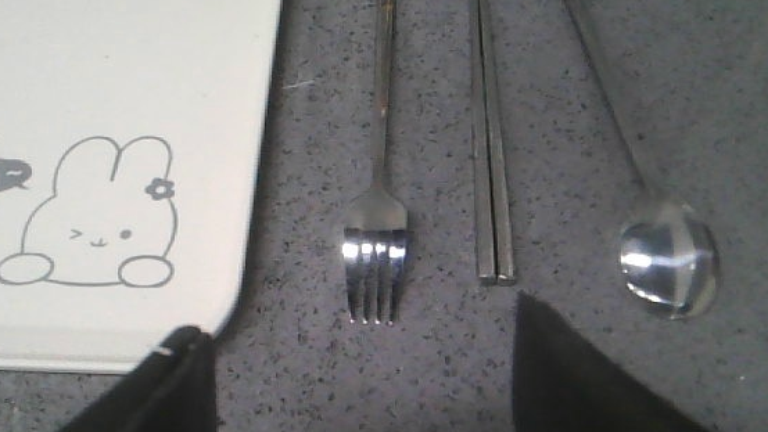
[INFO] fingertip move to the tray @ <96, 25> (L/R, U/D, F/B): left 131 mm, up 25 mm, forward 242 mm
[INFO] the spoon @ <668, 261> side relative to gripper (left/right): right
[INFO] L/R offset from the fingertips to the fork @ <376, 230>: right 4 mm
